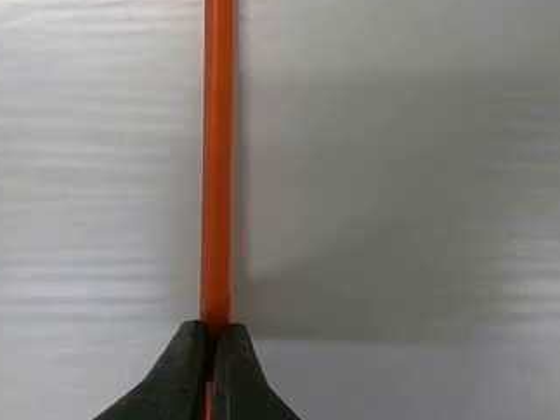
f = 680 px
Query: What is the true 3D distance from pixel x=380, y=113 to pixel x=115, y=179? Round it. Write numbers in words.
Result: six centimetres
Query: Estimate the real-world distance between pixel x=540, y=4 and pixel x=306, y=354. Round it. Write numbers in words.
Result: nine centimetres
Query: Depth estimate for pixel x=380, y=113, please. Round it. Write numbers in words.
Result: fourteen centimetres
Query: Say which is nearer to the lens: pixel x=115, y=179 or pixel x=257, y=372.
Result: pixel x=257, y=372
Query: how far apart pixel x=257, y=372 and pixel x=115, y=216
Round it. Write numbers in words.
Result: five centimetres
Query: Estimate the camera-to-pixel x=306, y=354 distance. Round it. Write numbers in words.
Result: sixteen centimetres
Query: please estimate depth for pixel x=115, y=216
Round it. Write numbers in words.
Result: fifteen centimetres
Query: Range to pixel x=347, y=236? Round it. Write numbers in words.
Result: fifteen centimetres
